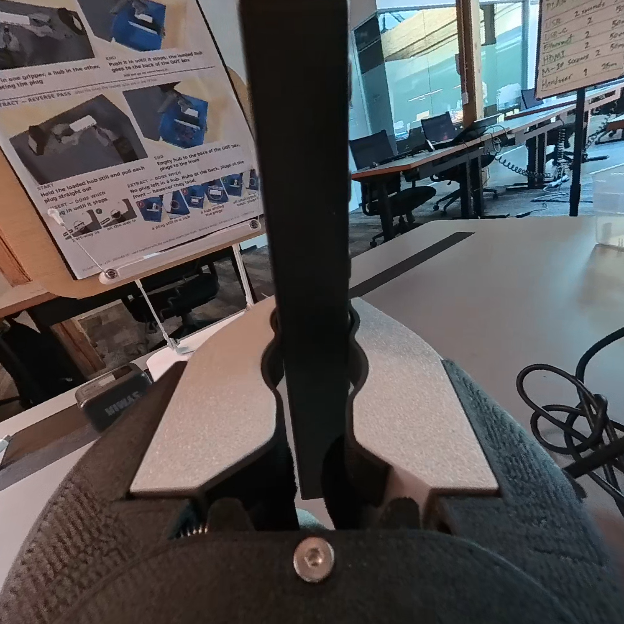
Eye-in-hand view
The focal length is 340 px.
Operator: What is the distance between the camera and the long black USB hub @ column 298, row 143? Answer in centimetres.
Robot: 7.9
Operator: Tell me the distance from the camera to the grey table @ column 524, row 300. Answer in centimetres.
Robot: 41.6
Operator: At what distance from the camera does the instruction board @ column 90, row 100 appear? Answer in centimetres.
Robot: 41.4
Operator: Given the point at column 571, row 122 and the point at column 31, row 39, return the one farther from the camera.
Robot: point at column 571, row 122
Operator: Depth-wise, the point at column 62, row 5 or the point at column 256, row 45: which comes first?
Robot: point at column 256, row 45
